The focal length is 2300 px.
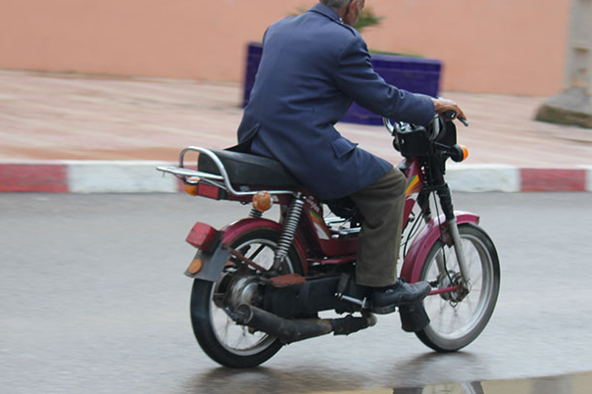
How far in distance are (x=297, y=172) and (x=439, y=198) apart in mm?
1274

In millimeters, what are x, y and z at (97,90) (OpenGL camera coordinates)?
(-2184, 1171, -25364)

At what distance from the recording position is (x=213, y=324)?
328 inches

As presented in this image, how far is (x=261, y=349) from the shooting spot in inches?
345

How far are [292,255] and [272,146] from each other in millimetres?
536

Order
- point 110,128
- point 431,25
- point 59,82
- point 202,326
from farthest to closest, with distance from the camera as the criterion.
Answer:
point 431,25, point 59,82, point 110,128, point 202,326

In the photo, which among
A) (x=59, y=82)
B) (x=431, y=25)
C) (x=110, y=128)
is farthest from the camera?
(x=431, y=25)

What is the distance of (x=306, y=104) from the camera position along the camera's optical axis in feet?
26.9

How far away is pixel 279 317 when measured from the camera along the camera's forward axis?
846 cm

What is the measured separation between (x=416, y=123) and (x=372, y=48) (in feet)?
61.9

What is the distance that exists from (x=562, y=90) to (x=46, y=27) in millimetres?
6152

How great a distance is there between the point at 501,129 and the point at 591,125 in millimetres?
1589

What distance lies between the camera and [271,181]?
823cm

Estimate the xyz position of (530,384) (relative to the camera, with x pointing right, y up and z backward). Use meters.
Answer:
(0.89, -0.71, -8.71)

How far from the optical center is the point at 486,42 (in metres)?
34.1

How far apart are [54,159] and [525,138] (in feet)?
28.2

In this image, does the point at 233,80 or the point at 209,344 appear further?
the point at 233,80

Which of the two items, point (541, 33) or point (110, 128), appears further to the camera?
point (541, 33)

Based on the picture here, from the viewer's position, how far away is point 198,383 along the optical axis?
8284 mm

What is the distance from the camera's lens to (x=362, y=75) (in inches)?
326

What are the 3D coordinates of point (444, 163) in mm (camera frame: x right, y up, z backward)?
(603, 137, -9342)

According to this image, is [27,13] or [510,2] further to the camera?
[510,2]

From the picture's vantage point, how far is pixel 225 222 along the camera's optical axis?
14174 mm
